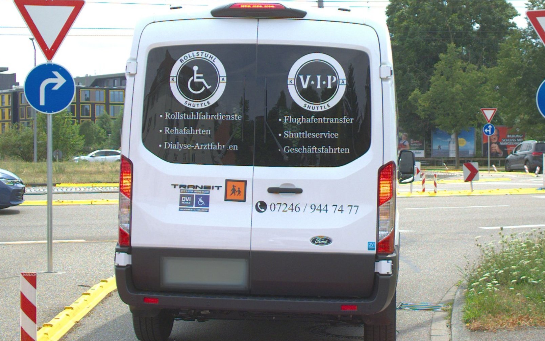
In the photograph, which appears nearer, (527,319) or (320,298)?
(320,298)

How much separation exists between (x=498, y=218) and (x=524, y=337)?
1367 centimetres

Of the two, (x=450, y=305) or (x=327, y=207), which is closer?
(x=327, y=207)

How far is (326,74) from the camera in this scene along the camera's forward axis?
25.5ft

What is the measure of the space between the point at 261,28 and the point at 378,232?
156 centimetres

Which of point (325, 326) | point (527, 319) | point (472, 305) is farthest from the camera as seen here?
point (472, 305)

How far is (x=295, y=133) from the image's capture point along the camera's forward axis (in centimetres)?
770

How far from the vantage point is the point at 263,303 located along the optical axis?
770 centimetres

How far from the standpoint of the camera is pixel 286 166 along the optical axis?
7712mm

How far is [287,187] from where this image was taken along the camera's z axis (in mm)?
7669

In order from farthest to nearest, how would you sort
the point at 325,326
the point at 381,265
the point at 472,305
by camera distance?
the point at 472,305
the point at 325,326
the point at 381,265

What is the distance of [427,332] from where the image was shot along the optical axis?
32.7 ft

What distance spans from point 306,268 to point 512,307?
3415 millimetres

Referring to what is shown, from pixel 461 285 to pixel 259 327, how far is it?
497 centimetres

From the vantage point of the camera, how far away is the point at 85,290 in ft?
40.0

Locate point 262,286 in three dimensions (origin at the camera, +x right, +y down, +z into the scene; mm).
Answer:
(-64, 762, 7668)

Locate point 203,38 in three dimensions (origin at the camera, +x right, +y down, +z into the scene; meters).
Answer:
(-0.47, -0.88, 7.80)

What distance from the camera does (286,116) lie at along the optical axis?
7.69m

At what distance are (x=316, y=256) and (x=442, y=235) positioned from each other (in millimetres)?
11893

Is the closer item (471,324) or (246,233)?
(246,233)

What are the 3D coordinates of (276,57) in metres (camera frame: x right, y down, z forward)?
(0.03, -0.75, 7.72)

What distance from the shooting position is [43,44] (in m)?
15.9

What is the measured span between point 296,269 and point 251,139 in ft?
2.98
